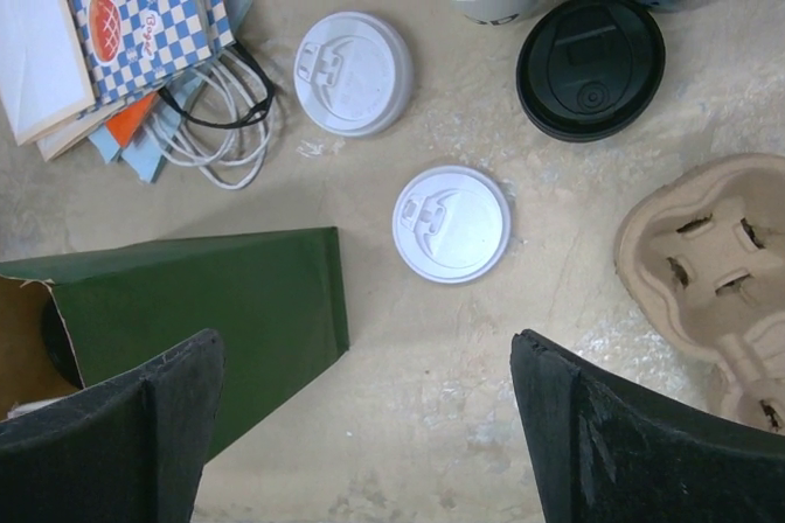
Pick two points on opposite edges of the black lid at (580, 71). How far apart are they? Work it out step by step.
Actual size ≈ 8.7 cm
Endpoints: (516, 71), (662, 71)
Apparent size = 662 − 516 = 146 px
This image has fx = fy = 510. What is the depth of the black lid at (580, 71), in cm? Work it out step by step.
Distance from the camera = focal length × actual size ÷ apparent size = 510 × 8.7 ÷ 146 = 30.4 cm
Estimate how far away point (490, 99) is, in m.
0.37
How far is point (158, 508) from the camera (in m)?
0.10
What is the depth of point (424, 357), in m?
0.43
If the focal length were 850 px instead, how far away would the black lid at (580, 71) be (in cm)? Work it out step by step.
Distance from the camera = focal length × actual size ÷ apparent size = 850 × 8.7 ÷ 146 = 50.7 cm
